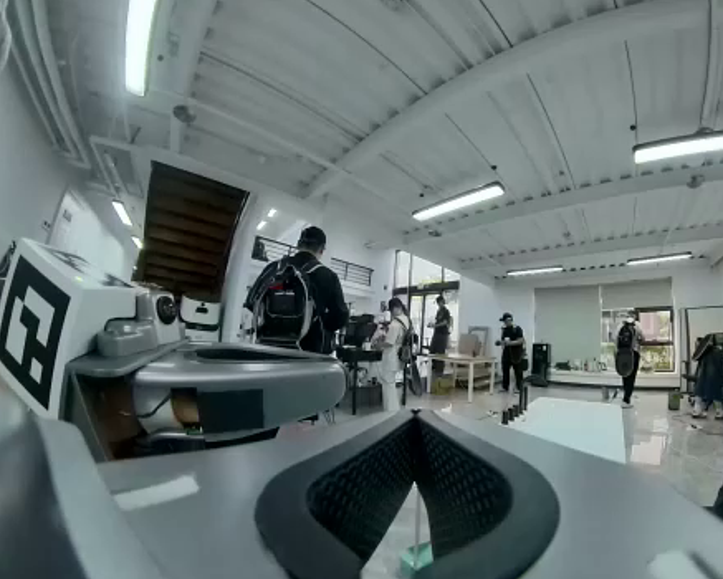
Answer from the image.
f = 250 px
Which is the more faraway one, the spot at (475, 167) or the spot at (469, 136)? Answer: the spot at (475, 167)
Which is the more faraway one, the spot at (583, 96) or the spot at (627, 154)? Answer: the spot at (627, 154)
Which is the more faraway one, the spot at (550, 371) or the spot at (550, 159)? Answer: the spot at (550, 371)
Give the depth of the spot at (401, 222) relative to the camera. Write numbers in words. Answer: thirteen feet
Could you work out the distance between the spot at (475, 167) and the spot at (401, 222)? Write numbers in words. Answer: six feet
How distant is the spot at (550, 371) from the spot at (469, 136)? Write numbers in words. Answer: eighteen feet
